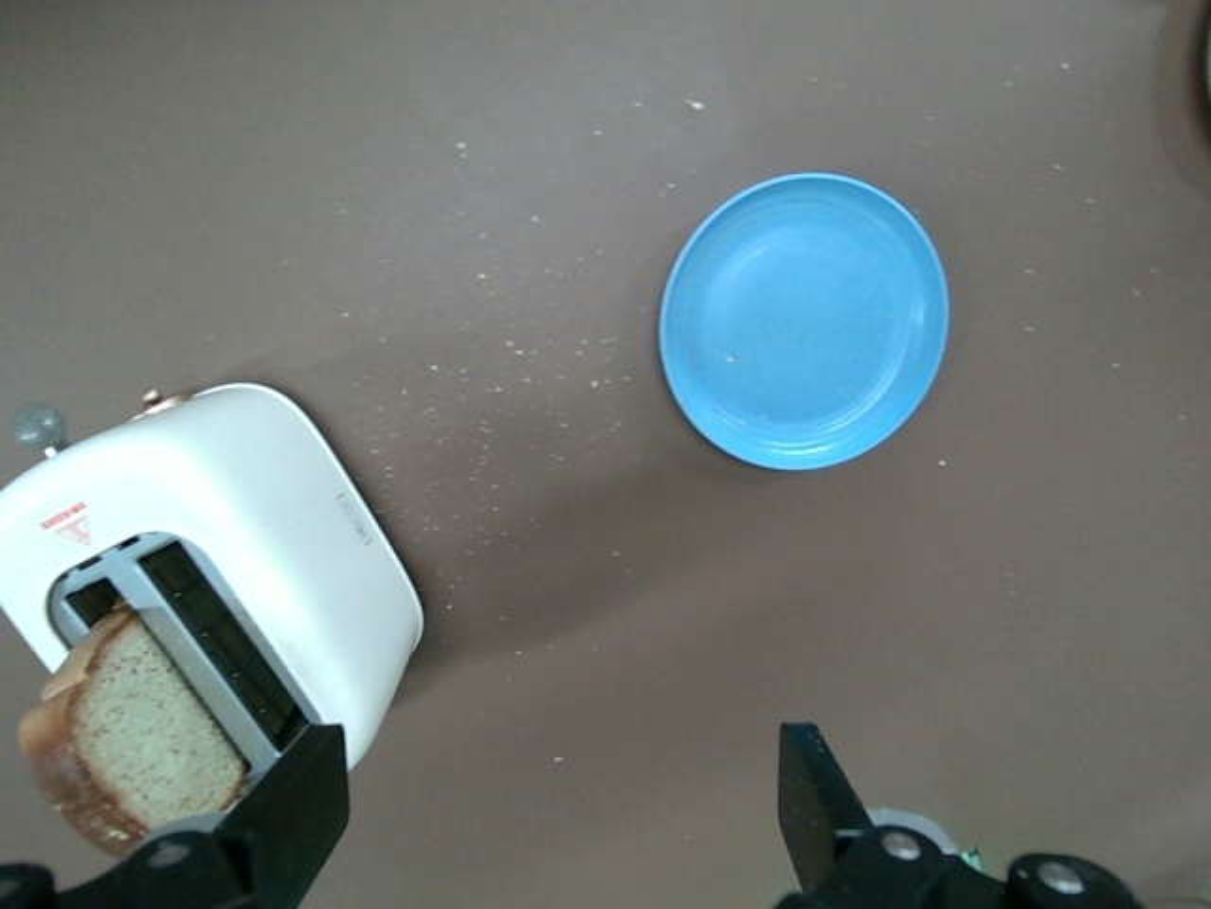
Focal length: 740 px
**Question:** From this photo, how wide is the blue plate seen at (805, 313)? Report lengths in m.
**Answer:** approximately 0.196 m

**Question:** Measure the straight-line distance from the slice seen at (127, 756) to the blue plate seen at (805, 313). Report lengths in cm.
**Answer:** approximately 46.2 cm

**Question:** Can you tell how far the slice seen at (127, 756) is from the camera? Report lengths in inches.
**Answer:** approximately 12.9 in

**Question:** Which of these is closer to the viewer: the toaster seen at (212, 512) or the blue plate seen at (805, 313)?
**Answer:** the toaster

